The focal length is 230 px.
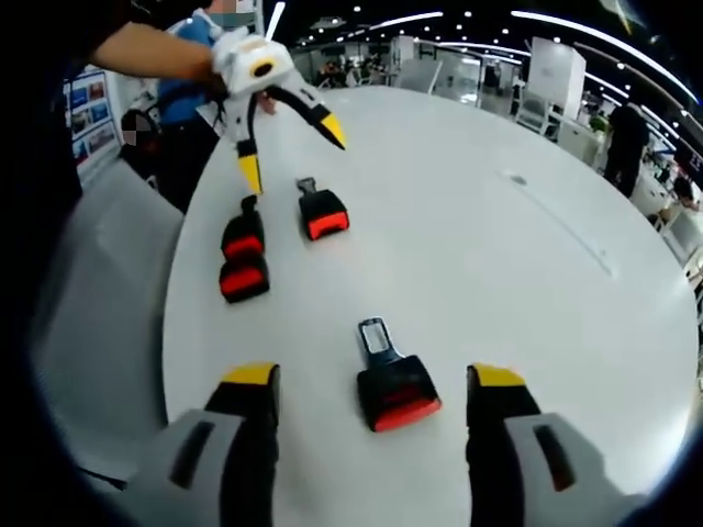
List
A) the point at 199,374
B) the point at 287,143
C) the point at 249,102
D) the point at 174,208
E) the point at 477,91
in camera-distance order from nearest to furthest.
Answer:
the point at 199,374
the point at 249,102
the point at 174,208
the point at 287,143
the point at 477,91

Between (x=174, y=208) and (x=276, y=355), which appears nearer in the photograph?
(x=276, y=355)

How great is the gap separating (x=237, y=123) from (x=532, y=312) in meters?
0.38

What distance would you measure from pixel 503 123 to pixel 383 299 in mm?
1009

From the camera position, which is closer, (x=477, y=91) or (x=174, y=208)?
(x=174, y=208)

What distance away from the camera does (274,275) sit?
23.7cm

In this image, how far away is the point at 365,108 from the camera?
2.514 ft

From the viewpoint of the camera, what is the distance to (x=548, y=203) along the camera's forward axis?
31.8cm

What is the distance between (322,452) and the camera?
128 mm

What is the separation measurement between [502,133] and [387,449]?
2.933ft

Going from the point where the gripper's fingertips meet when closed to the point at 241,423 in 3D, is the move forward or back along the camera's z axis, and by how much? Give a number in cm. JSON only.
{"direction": "back", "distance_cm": 6.9}

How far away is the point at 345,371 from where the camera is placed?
0.560 ft

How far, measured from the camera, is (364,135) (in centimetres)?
51.7

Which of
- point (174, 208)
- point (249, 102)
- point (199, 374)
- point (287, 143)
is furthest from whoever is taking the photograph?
point (287, 143)

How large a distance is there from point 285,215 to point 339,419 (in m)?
0.26

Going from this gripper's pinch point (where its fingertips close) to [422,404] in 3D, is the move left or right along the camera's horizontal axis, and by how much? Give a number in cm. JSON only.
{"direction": "right", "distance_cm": 3.5}

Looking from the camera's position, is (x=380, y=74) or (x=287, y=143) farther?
(x=380, y=74)

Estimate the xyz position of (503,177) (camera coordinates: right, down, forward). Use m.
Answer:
(0.277, -0.179, 0.371)

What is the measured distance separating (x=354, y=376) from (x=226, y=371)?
116mm

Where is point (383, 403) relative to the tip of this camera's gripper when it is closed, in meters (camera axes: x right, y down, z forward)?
(0.010, 0.025, 0.006)

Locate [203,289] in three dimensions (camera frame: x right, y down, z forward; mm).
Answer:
(-188, 25, 229)

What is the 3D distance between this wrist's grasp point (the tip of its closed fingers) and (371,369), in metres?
0.03

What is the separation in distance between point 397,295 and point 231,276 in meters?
0.16

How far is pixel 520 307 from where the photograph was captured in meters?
0.20

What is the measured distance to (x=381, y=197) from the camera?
1.055 feet

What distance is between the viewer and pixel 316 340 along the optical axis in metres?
0.19

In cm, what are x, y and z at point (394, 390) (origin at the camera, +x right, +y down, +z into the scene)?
(2.1, 7.9, 13.6)
